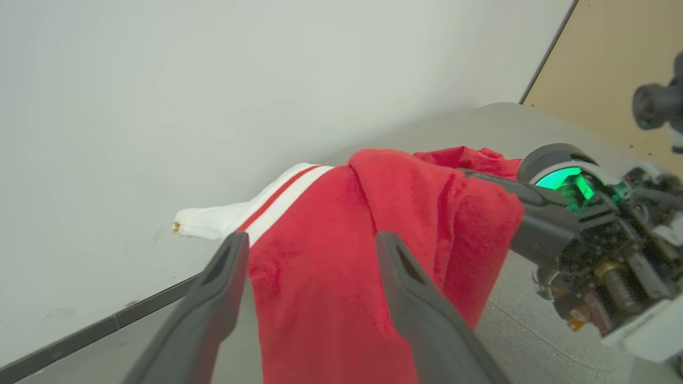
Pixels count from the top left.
Operator: Please tell me the depth of the surface at (560, 48) as seen from the camera. I need it in cm. Reply in plain English.
Robot: About 140.3 cm from the camera.
Operator: How long would a straight line from the garment at (326, 311) to the surface at (581, 109) be? I need it in cm. Reply in plain English.
Robot: Just about 163.6 cm.
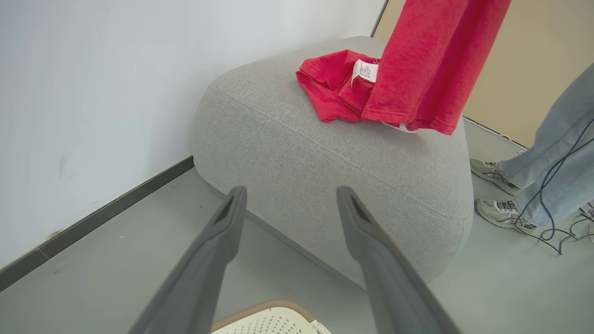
Operator: Please tell me the depth of the surface at (457, 60) as seen from the camera. I need it in cm. Reply in plain English.
Robot: About 29.3 cm from the camera.
Operator: How long would a straight line from the seat at (325, 163) to the clothing at (417, 69) be? I need it in cm. Reply in plain English.
Robot: Just about 17.9 cm.
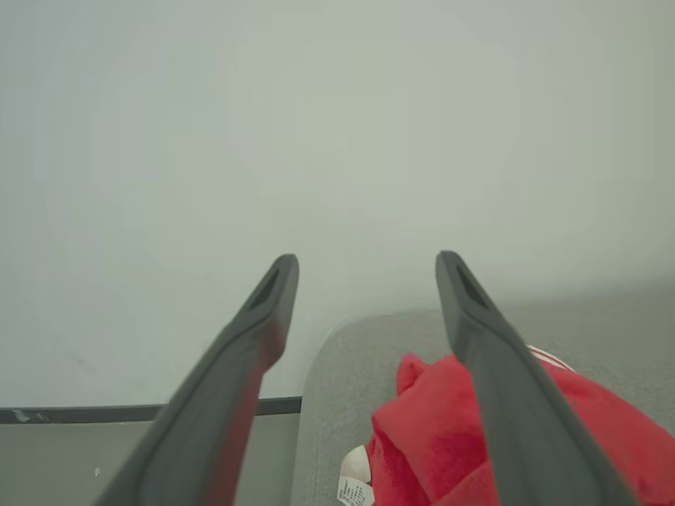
Operator: Please tell me the depth of the surface at (148, 190) as seen from the camera. I need it in cm. Reply in plain English.
Robot: About 49.8 cm from the camera.
Operator: How long would a straight line from the surface at (48, 304) to the surface at (148, 190) be? I need it in cm. Reply in plain English.
Robot: Just about 34.1 cm.
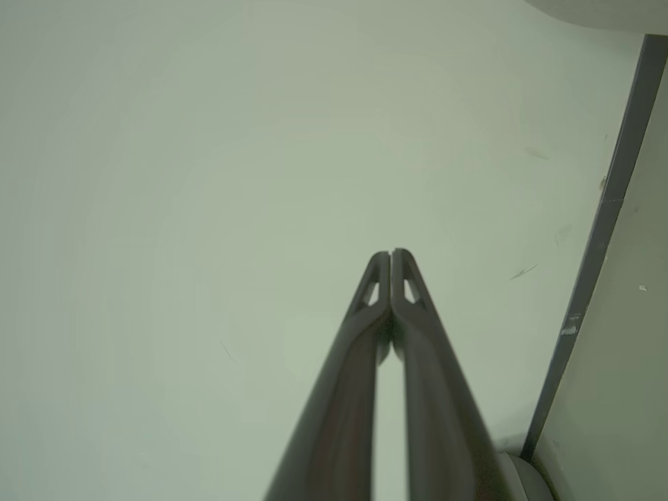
Operator: Please tell me the depth of the surface at (203, 449) as seen from the camera. I need it in cm. Reply in plain English.
Robot: About 79.0 cm from the camera.
Operator: How long would a straight line from the surface at (203, 449) to the surface at (81, 469) be? I need it in cm. Reply in plain English.
Robot: Just about 26.2 cm.
